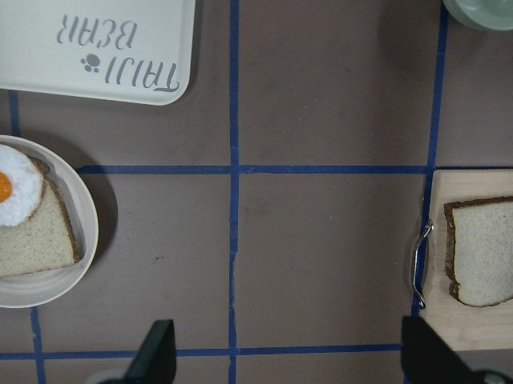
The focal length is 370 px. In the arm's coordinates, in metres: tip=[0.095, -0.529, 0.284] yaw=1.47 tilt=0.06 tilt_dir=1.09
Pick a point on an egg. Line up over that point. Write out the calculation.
Egg: pixel (20, 176)
Where the gripper would land: (254, 207)
Gap right in the image ≈ -0.252 m
Gap up in the image ≈ 0.048 m
Image right, in the arm's axes = (cos(yaw), sin(yaw)) = (cos(1.47), sin(1.47)) = (0.101, 0.995)
Image up, in the arm's axes = (-sin(yaw), cos(yaw)) = (-0.995, 0.101)
Move = gap right × image right + gap up × image up = -0.252 × (0.101, 0.995) + 0.048 × (-0.995, 0.101) = (-0.073, -0.246) m
Target = tip + move = (0.095, -0.529) + (-0.073, -0.246) = (0.022, -0.775) m
Length of the move = √((-0.073)² + (-0.246)²) = 0.257 m
Lined up already (within 0.02 m)? 0.257 ≥ 0.02, so no
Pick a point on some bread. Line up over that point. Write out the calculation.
Bread: pixel (479, 224)
Where the gripper would land: (254, 207)
Gap right in the image ≈ 0.266 m
Gap up in the image ≈ -0.025 m
Image right, in the arm's axes = (cos(yaw), sin(yaw)) = (cos(1.47), sin(1.47)) = (0.101, 0.995)
Image up, in the arm's axes = (-sin(yaw), cos(yaw)) = (-0.995, 0.101)
Move = gap right × image right + gap up × image up = 0.266 × (0.101, 0.995) + (-0.025) × (-0.995, 0.101) = (0.052, 0.262) m
Target = tip + move = (0.095, -0.529) + (0.052, 0.262) = (0.147, -0.267) m
Length of the move = √(0.052² + 0.262²) = 0.267 m
Lined up already (within 0.02 m)? 0.267 ≥ 0.02, so no
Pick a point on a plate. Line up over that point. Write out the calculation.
Plate: pixel (113, 50)
Where the gripper would land: (254, 207)
Gap right in the image ≈ -0.149 m
Gap up in the image ≈ 0.181 m
Image right, in the arm's axes = (cos(yaw), sin(yaw)) = (cos(1.47), sin(1.47)) = (0.101, 0.995)
Image up, in the arm's axes = (-sin(yaw), cos(yaw)) = (-0.995, 0.101)
Move = gap right × image right + gap up × image up = -0.149 × (0.101, 0.995) + 0.181 × (-0.995, 0.101) = (-0.195, -0.130) m
Target = tip + move = (0.095, -0.529) + (-0.195, -0.130) = (-0.100, -0.659) m
Length of the move = √((-0.195)² + (-0.130)²) = 0.234 m
Lined up already (within 0.02 m)? 0.234 ≥ 0.02, so no
